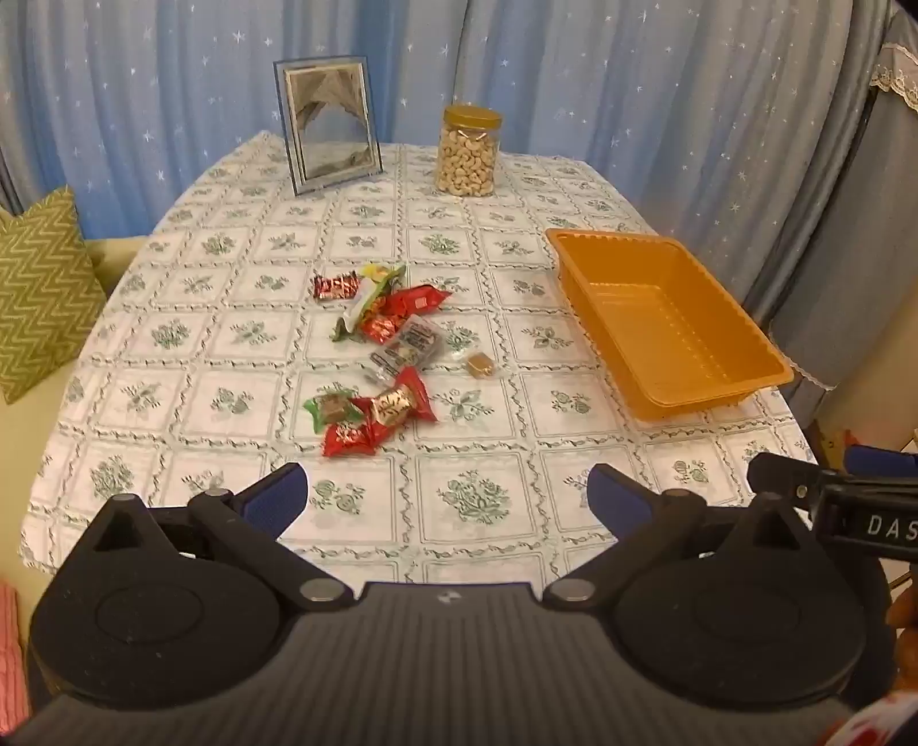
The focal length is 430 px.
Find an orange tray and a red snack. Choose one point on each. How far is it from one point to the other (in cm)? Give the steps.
Orange tray: at (680, 348), depth ≈ 45.0 cm
Red snack: at (326, 288), depth ≈ 43.6 cm
Offset in the image plane ≈ 40.5 cm
Depth offset = 45.0 - 43.6 = 1.4 cm
Distance = √(offset in the image plane² + depth offset²) = √(40.5² + 1.4²) = 40.5 cm
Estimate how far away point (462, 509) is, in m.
0.295
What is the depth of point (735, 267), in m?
1.192
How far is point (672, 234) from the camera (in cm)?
102.1
